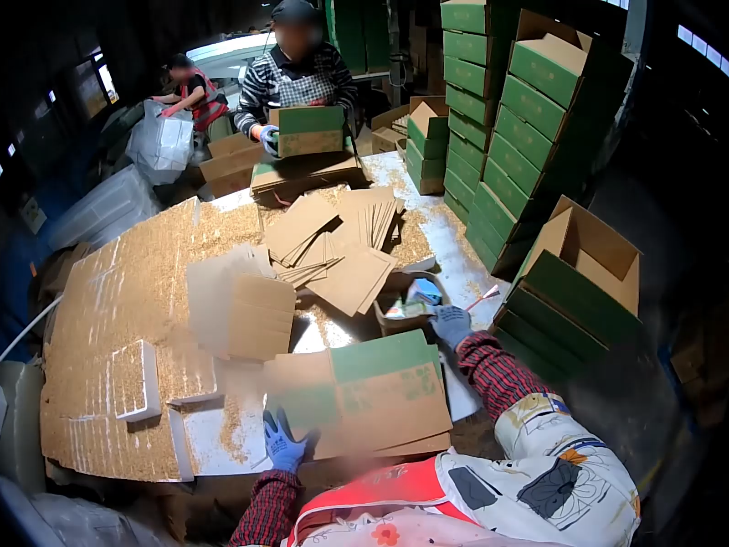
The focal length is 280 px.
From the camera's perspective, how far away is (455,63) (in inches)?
23.07

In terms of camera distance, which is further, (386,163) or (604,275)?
(386,163)

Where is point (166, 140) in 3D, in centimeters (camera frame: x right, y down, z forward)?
(-134.0, -89.9, 137.6)

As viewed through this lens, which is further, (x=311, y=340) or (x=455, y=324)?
(x=311, y=340)

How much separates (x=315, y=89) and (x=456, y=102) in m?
0.64

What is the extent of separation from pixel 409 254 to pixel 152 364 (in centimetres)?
92.3

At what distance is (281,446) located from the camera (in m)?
0.51

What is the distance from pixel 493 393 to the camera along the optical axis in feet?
1.36

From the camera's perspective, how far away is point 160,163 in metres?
1.44

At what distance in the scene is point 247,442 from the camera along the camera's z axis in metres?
0.63

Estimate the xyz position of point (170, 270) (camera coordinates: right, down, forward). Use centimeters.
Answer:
(-75.5, -1.1, 89.7)

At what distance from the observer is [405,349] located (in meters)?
1.67

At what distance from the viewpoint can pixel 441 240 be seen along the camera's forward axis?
98.3 centimetres

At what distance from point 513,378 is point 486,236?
1.839 feet

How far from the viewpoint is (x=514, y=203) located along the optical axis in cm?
65.9

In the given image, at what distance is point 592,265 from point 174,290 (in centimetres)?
124.4

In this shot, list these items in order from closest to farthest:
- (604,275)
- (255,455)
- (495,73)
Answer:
(604,275) → (495,73) → (255,455)

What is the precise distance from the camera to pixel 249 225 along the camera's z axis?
0.98m

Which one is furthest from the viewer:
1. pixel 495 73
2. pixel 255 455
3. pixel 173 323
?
pixel 173 323

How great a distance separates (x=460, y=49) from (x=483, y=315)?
0.79 m

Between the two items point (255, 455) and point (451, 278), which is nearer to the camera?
point (255, 455)

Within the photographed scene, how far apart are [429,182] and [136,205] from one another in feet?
7.69

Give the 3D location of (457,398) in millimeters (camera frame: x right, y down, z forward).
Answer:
(254, 341, 680)
